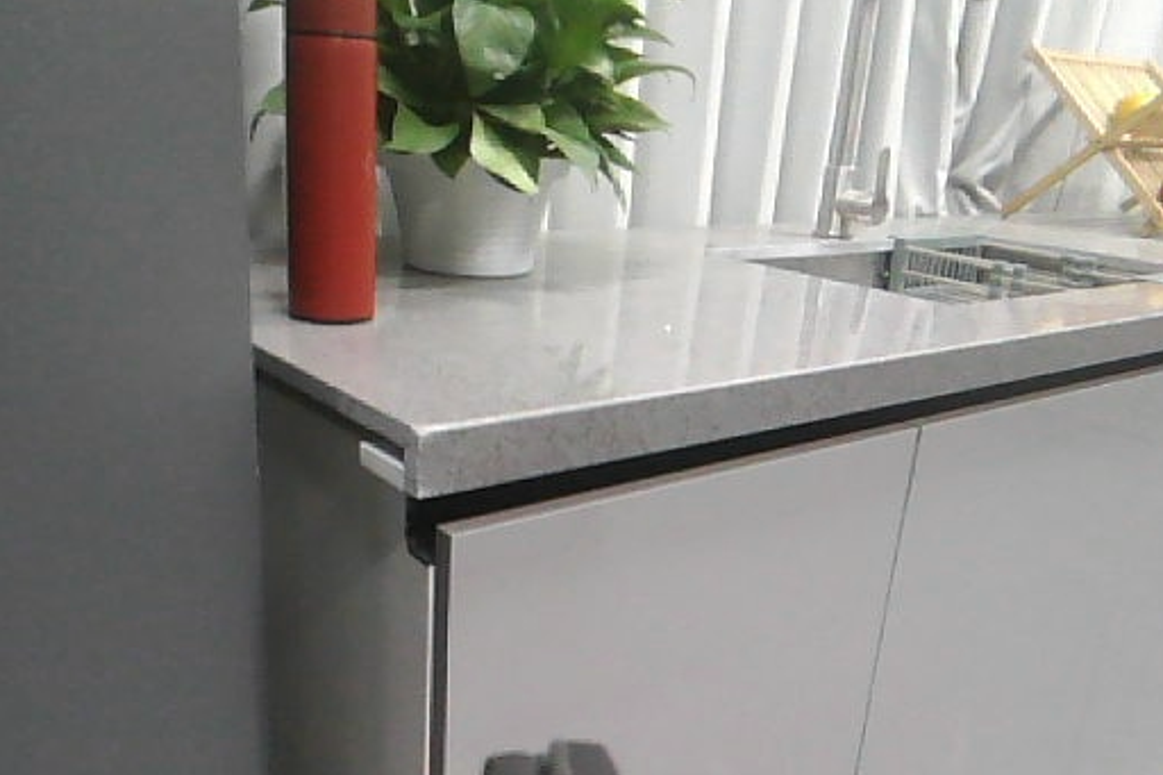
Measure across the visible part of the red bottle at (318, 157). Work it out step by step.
Real span ≈ 6.3 cm
Opposite edges: (287, 157), (375, 157)
Span in the image = 375 - 287 = 88 px
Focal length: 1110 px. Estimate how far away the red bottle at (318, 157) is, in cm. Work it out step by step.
Distance from the camera = focal length * real span / span in the image = 1110 * 6.3 / 88 = 79.5 cm
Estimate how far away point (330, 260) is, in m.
0.831
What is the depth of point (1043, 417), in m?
1.072
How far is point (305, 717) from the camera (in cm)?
83.8
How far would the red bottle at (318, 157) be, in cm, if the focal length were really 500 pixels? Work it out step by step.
Distance from the camera = focal length * real span / span in the image = 500 * 6.3 / 88 = 35.8 cm
